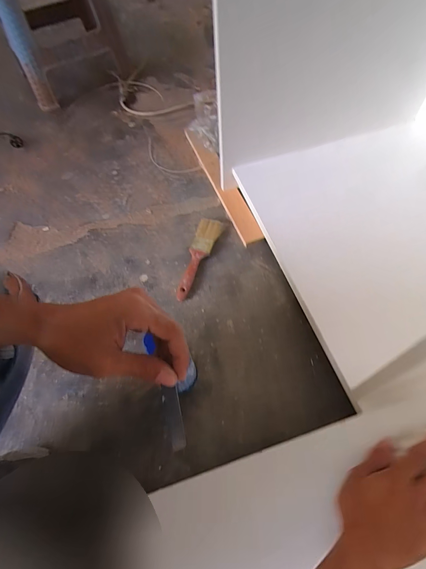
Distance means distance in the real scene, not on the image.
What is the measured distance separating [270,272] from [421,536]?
47.7 centimetres

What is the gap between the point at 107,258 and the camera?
0.74 meters

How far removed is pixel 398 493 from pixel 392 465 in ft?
0.09

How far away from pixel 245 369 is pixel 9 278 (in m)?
0.41

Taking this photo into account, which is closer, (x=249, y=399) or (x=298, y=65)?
(x=298, y=65)

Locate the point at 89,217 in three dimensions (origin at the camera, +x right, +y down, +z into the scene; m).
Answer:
(-0.317, -0.172, 0.808)

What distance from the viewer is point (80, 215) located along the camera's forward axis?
0.81 m

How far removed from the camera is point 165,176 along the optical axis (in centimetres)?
88.1

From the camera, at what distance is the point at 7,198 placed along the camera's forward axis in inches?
33.91

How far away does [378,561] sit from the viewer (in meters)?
0.33

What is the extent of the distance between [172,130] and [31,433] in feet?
2.87

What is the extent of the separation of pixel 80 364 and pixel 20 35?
43.52 inches

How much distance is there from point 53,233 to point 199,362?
499 millimetres

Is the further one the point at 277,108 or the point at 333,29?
the point at 277,108

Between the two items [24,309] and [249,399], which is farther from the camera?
[249,399]

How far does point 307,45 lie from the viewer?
42.6 centimetres

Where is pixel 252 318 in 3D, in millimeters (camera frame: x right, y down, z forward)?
(80, 69, 644)

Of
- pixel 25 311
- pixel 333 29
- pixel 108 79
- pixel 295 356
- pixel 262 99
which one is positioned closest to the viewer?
pixel 25 311

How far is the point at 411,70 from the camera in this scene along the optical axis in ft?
2.09

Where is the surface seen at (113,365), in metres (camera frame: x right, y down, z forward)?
(-0.083, 0.068, 0.265)

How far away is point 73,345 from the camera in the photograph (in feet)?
0.86

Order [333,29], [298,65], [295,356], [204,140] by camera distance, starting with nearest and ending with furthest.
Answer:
[333,29] < [298,65] < [295,356] < [204,140]

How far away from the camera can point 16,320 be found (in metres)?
0.27
